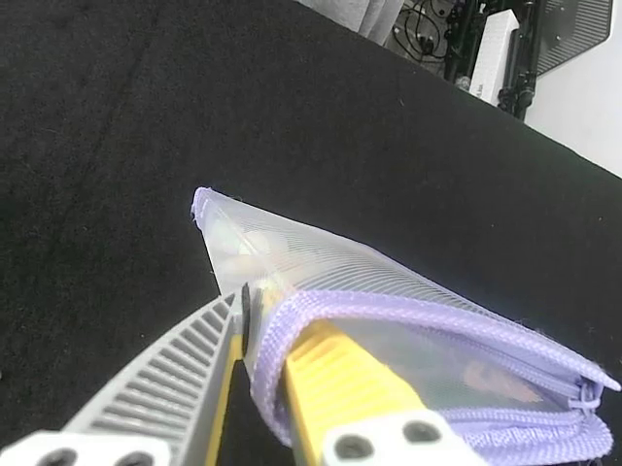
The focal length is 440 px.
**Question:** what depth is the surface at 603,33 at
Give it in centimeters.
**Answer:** Around 112 cm.

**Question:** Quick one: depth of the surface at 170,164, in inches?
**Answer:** Close to 12 in.

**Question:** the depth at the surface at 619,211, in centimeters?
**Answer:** Estimated at 43 cm.

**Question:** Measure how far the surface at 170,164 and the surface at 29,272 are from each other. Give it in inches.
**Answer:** It comes to 4 in.

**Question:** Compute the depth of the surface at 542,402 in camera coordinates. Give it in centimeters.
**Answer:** It's roughly 14 cm from the lens.

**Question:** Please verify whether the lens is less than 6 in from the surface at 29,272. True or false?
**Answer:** false

